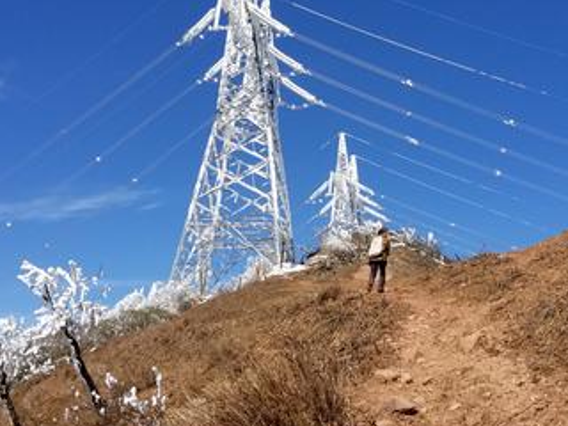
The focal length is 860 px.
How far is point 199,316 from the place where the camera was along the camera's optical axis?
24.0m

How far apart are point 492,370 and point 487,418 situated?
133 centimetres

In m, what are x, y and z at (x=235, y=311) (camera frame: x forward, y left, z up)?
(22.86, 1.28, -2.60)

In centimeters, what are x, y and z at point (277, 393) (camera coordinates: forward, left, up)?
(818, 5, -170)

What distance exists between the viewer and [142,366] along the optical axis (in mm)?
19595

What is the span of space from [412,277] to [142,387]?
6.52 m

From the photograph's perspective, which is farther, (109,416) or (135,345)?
(135,345)

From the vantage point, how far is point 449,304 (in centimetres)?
1449

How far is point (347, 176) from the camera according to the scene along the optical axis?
59705mm

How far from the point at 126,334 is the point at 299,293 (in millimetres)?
8523

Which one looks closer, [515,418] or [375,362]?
[515,418]

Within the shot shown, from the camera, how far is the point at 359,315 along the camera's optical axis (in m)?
13.9

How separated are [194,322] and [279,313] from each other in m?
5.97

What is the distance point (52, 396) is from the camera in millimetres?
21026

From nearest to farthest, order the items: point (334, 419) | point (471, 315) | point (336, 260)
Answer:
point (334, 419) → point (471, 315) → point (336, 260)

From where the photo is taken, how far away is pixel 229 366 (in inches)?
525

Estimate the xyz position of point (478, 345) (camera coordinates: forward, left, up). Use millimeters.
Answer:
(10954, -2498, -1697)

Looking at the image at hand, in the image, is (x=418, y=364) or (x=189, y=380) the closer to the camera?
(x=418, y=364)

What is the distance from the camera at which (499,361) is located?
10.1 m

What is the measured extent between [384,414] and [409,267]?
16857 mm

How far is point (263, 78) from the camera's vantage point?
33.7 meters

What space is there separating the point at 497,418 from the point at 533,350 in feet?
5.55

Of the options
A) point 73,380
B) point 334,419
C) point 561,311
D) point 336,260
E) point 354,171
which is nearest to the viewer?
point 334,419
